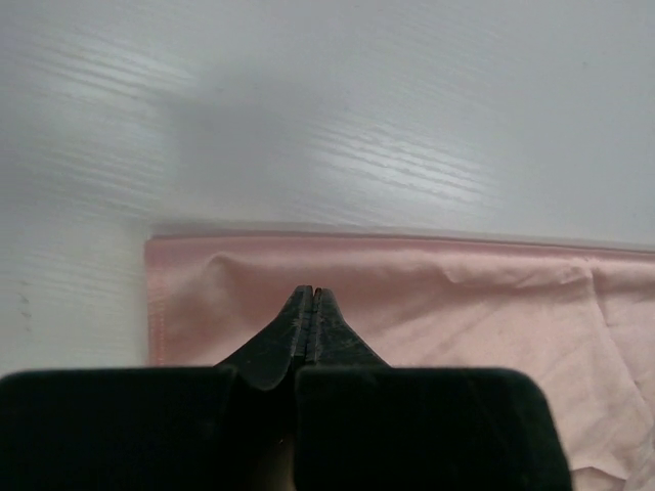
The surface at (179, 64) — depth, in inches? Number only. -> 7
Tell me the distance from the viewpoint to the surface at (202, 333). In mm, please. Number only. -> 196
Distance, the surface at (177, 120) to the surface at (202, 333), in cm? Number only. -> 10
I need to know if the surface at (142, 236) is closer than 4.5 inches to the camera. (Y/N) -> N.
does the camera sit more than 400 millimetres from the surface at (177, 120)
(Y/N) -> N.
